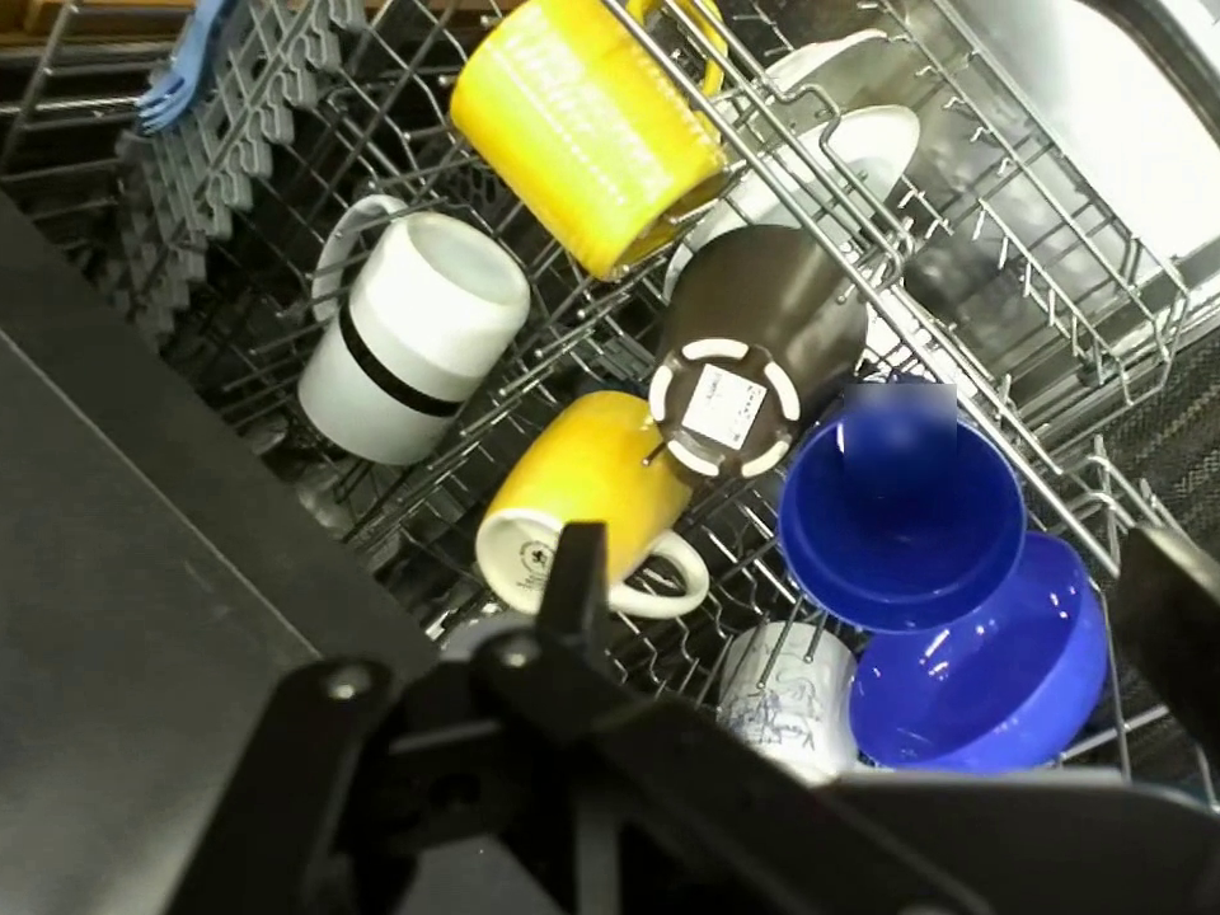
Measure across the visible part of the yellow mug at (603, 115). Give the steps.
Physical size ≈ 7.9 cm
Endpoints: (515, 194), (658, 66)
Size in pixels = √((658 − 515)² + (194 − 66)²) = 192 px
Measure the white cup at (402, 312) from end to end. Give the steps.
Physical size ≈ 13.2 cm
Endpoints: (319, 430), (466, 223)
Size in pixels = √((466 − 319)² + (430 − 223)²) = 254 px
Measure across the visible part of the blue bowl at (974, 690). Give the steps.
Physical size ≈ 12.4 cm
Endpoints: (873, 759), (1100, 607)
Size in pixels = √((1100 − 873)² + (759 − 607)²) = 273 px
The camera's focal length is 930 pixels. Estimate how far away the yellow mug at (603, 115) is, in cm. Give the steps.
Distance = focal length × physical size ÷ size in pixels = 930 × 7.9 ÷ 192 = 38.3 cm
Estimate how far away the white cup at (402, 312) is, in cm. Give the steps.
Distance = focal length × physical size ÷ size in pixels = 930 × 13.2 ÷ 254 = 48.3 cm
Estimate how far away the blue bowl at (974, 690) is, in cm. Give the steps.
Distance = focal length × physical size ÷ size in pixels = 930 × 12.4 ÷ 273 = 42.2 cm
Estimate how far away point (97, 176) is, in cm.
44.9
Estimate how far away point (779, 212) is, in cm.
44.4
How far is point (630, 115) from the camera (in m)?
0.376
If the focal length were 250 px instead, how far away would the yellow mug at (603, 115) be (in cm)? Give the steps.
Distance = focal length × physical size ÷ size in pixels = 250 × 7.9 ÷ 192 = 10.3 cm
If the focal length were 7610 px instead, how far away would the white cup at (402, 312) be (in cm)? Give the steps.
Distance = focal length × physical size ÷ size in pixels = 7610 × 13.2 ÷ 254 = 395.5 cm
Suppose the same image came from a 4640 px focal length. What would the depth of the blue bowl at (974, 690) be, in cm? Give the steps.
Distance = focal length × physical size ÷ size in pixels = 4640 × 12.4 ÷ 273 = 210.8 cm
